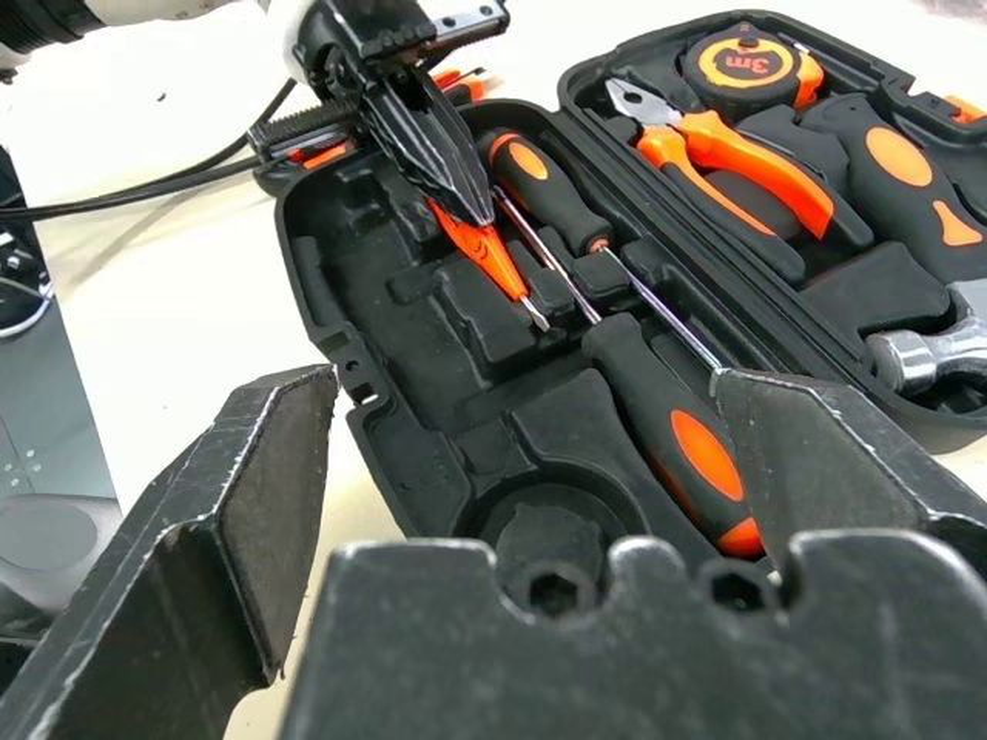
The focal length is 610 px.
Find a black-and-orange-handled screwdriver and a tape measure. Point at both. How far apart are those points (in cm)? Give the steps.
Black-and-orange-handled screwdriver: pixel (902, 191), depth ~ 22.5 cm
Tape measure: pixel (742, 70), depth ~ 28.6 cm
Offset in the image plane ~ 8.3 cm
Depth offset = 28.6 - 22.5 = 6.1 cm
Total distance = sqrt(offset in the image plane**2 + depth offset**2) = sqrt(8.3**2 + 6.1**2) = 10.3 cm
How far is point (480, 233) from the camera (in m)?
0.243
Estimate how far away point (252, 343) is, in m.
0.255
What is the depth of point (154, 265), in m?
0.292
